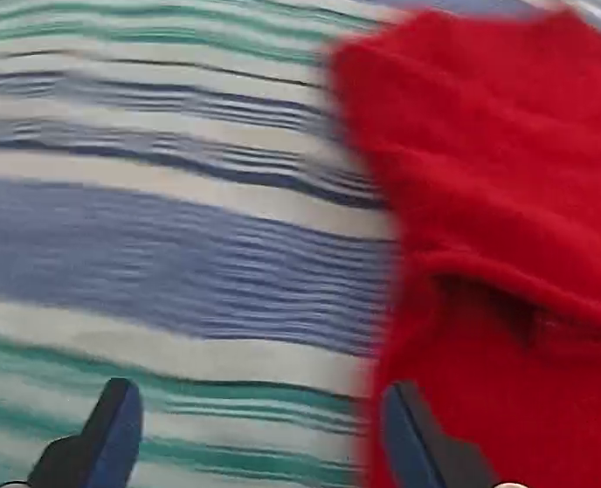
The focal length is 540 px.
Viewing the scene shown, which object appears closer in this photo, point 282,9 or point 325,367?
point 325,367

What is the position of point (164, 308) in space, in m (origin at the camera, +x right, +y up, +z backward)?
(-0.045, -0.021, -0.173)

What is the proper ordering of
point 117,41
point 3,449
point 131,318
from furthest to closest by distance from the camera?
point 117,41 > point 131,318 > point 3,449

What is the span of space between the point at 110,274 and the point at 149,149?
59 millimetres

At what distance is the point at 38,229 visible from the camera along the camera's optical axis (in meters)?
0.19

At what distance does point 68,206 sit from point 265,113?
0.298 ft

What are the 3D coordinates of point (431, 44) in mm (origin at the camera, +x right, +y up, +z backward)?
(67, 101, -257)

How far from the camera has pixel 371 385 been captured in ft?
0.53

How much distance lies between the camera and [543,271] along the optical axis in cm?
19.1

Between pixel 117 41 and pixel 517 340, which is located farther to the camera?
pixel 117 41

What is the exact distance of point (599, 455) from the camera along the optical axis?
0.489ft

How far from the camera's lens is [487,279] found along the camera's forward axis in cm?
18.6

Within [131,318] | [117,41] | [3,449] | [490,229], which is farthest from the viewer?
[117,41]

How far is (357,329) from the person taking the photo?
0.575ft

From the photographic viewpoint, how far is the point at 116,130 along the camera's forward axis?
0.21 meters

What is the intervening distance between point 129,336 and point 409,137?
137mm

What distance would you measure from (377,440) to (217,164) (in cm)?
12.0

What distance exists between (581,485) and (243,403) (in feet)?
0.37

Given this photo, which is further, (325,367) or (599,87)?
(599,87)

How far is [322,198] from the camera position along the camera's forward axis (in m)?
0.20

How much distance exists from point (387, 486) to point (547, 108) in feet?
0.66

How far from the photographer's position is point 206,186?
0.20 metres

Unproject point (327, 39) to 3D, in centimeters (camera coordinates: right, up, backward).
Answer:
(1.5, 10.4, -26.1)
